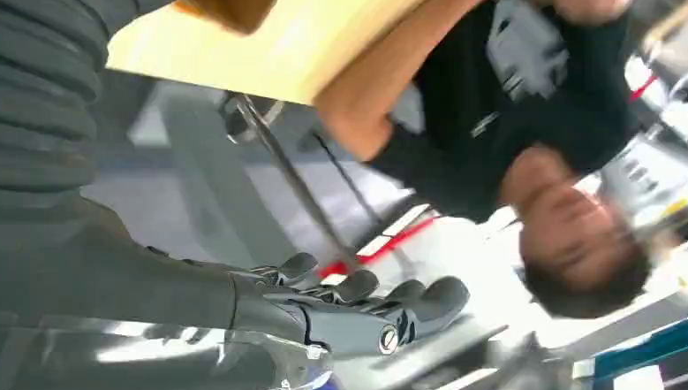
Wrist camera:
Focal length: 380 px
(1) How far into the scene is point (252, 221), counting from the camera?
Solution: 1.25 meters
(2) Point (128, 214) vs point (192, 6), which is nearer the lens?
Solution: point (192, 6)
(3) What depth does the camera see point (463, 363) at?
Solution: 4.33 meters
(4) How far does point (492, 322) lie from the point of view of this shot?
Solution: 4.32 meters
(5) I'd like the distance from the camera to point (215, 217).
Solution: 1.23 meters
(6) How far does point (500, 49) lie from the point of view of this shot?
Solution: 0.66 meters
